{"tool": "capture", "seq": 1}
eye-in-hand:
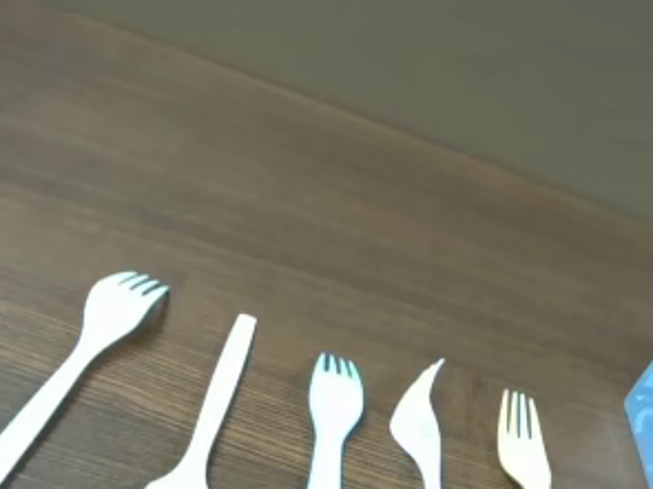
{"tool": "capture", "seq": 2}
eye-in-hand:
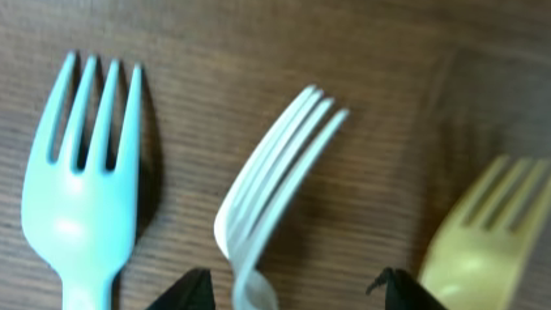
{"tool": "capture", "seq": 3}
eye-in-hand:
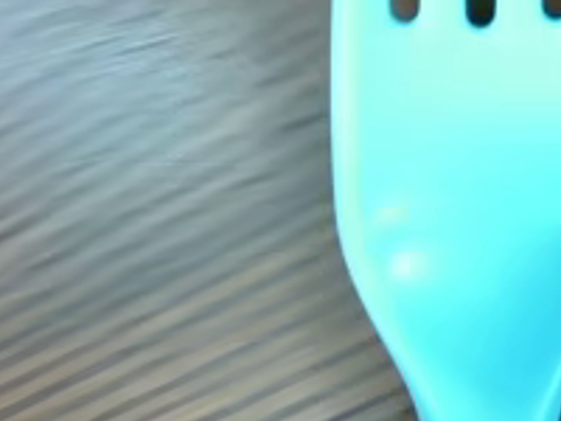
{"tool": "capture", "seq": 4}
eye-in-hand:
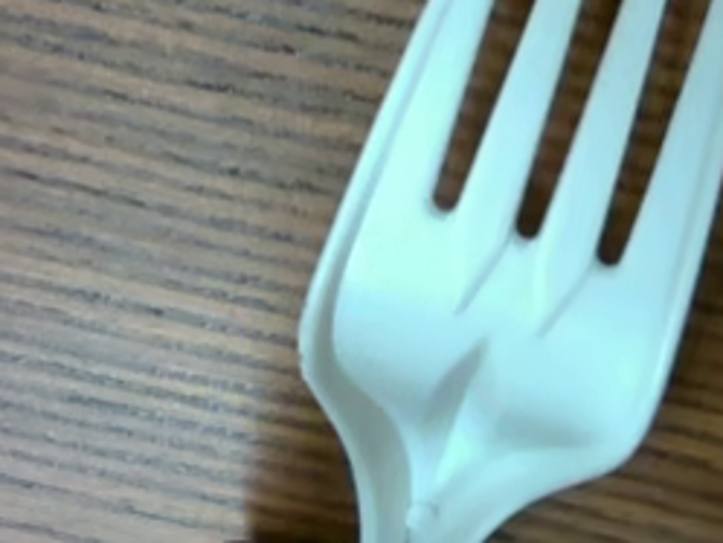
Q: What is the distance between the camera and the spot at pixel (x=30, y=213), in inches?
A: 3.7 inches
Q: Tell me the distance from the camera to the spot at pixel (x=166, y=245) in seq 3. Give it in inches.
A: 3.8 inches
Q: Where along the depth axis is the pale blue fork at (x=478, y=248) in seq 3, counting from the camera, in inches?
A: 3.2 inches
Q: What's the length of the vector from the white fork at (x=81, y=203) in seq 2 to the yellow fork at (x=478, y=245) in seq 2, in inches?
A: 3.7 inches
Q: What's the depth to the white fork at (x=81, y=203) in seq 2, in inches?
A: 3.8 inches
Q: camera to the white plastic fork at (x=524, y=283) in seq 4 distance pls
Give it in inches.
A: 3.2 inches
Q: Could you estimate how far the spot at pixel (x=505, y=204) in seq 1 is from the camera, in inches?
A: 22.6 inches
